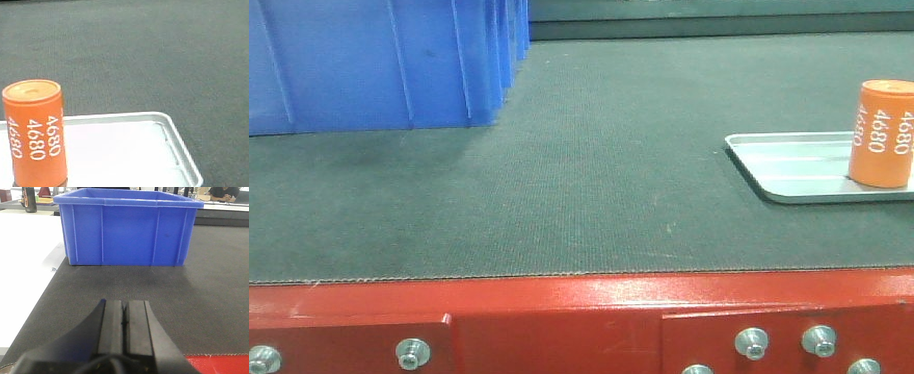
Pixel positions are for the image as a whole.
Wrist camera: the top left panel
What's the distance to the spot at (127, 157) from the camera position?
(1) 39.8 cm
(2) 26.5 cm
1
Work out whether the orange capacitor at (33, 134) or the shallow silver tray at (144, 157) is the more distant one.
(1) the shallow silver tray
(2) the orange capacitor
1
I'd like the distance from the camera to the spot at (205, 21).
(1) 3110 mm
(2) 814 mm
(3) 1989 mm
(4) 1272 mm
2
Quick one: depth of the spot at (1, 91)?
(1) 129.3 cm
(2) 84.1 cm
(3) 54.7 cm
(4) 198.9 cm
3
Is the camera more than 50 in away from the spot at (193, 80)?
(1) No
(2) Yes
1
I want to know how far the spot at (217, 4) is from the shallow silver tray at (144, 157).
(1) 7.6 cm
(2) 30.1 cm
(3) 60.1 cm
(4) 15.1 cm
3
